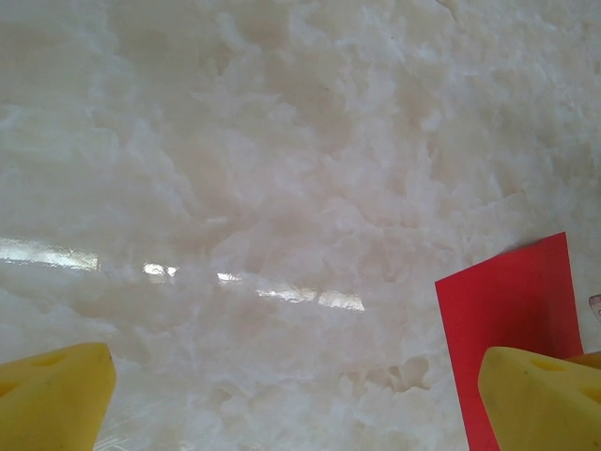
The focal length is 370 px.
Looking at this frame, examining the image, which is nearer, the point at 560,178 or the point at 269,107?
the point at 269,107

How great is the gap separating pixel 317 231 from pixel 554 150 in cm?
28.8

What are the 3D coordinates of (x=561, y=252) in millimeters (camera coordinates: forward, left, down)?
(374, -273, 24)

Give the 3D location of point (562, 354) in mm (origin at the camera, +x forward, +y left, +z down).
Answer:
(369, -270, 127)

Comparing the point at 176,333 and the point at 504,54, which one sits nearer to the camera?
the point at 176,333

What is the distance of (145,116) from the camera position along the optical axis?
21.4 cm

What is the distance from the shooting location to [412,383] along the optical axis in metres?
0.29

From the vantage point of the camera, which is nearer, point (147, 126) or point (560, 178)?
point (147, 126)

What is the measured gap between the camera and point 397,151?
290 mm

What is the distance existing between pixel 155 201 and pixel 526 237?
33.4cm

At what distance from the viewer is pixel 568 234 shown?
14.99 inches

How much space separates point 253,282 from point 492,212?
9.15 inches

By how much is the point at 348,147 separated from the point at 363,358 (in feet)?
0.51

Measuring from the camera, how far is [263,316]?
241 mm

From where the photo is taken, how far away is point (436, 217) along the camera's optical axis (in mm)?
305

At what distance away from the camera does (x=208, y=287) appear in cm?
22.7

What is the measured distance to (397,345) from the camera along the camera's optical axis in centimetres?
28.5

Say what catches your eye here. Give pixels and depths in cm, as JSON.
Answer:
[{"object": "sheet", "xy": [507, 301], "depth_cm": 33.8}]
